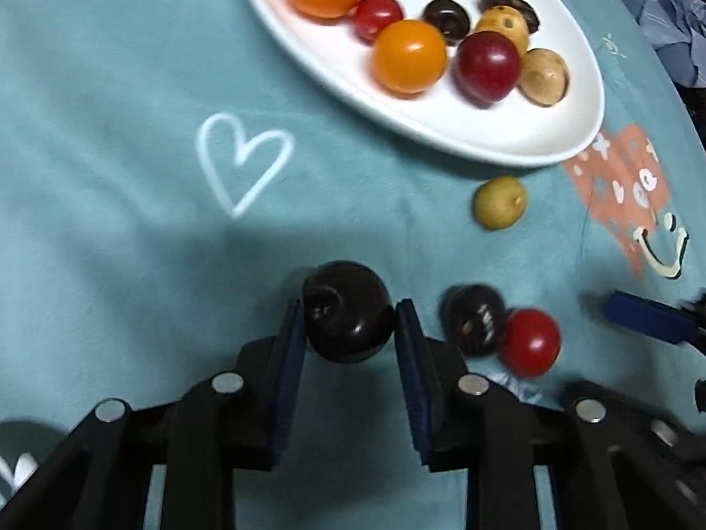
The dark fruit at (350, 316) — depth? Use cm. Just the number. 11.3
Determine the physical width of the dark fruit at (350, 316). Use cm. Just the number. 2.6
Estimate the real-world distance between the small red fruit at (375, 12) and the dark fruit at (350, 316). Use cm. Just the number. 15.8
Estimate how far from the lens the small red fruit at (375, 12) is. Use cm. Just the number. 19.1
